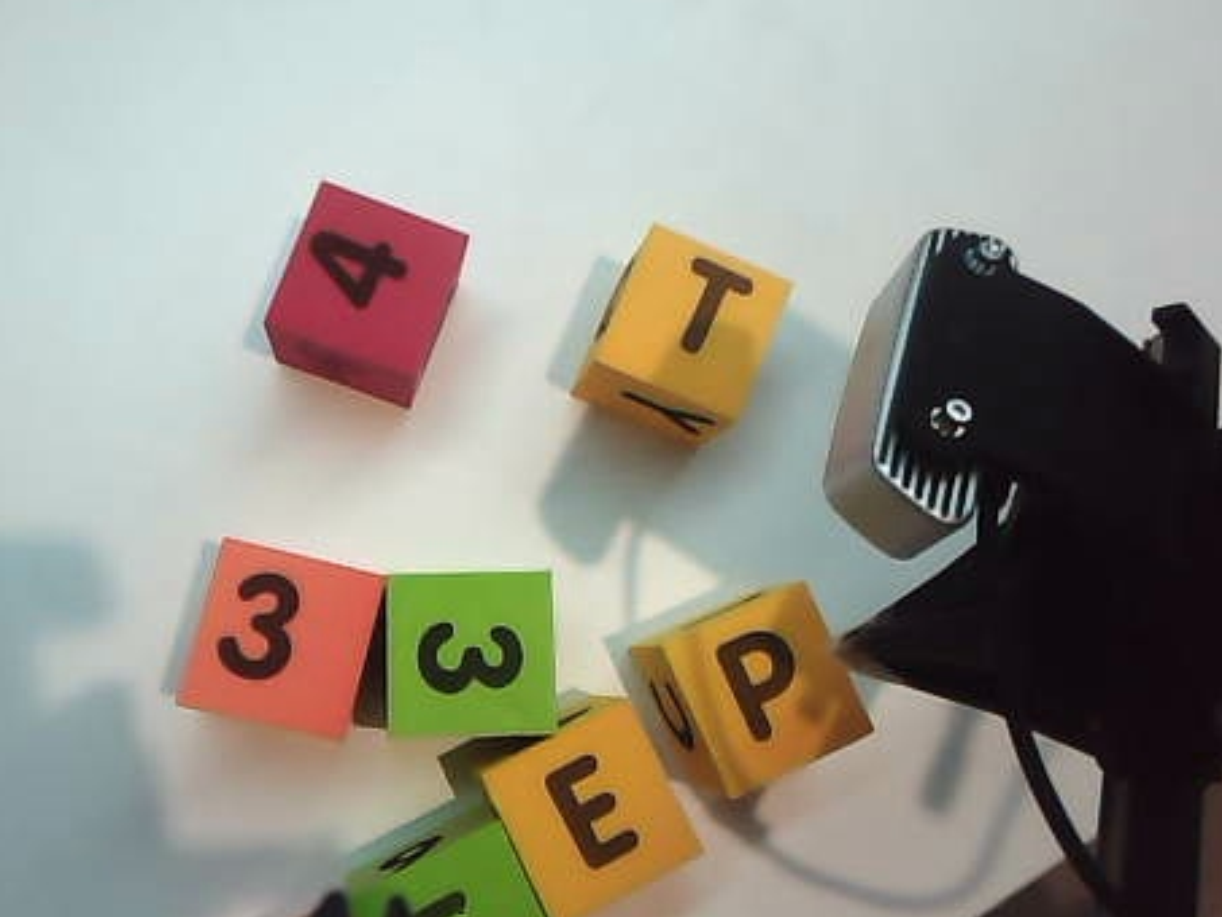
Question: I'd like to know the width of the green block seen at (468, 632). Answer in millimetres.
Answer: Just about 49 mm.

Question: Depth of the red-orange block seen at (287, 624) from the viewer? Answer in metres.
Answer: Its depth is about 0.363 m.

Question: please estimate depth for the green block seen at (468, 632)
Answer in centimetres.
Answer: I'd estimate 36.7 cm.

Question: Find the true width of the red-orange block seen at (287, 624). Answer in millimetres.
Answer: Around 48 mm across.

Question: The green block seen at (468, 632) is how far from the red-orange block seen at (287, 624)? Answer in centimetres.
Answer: Around 5.4 cm, point to point.

